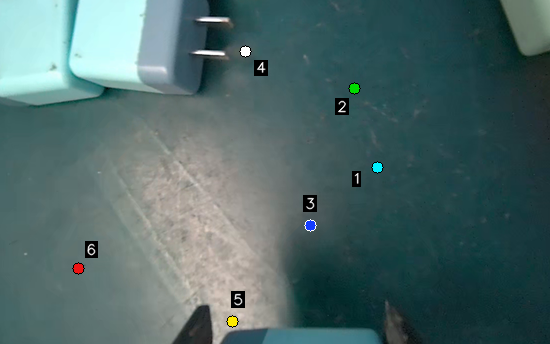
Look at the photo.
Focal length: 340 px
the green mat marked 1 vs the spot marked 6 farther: the spot marked 6
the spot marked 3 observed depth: 14 cm
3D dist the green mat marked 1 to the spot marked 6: 14 cm
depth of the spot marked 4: 15 cm
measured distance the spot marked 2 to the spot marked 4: 5 cm
